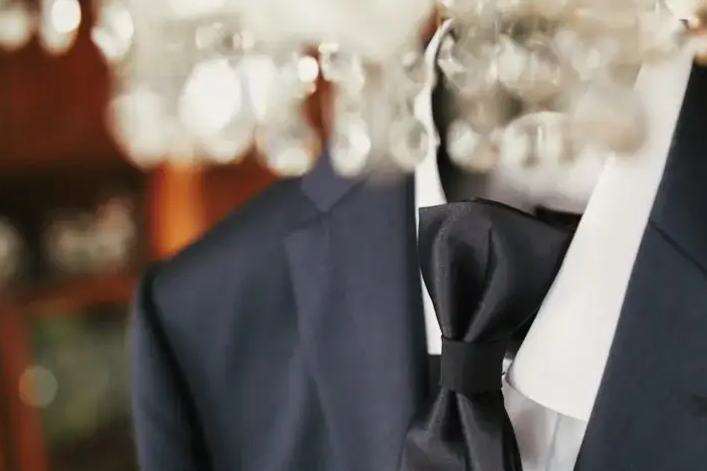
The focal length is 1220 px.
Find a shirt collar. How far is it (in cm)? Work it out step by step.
Position in the image: (591, 251)
Edge pixels: (544, 406), (643, 69)
Span in the image = √((643 − 544)² + (406 − 69)²) = 351 px
Real span ≈ 12.1 cm
Distance from the camera = focal length × real span ÷ span in the image = 1220 × 12.1 ÷ 351 = 42.1 cm
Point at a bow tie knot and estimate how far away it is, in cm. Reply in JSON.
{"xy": [475, 342], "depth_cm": 42.8}
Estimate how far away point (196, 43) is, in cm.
28.8
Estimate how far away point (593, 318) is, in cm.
42.5
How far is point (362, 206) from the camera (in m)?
0.47
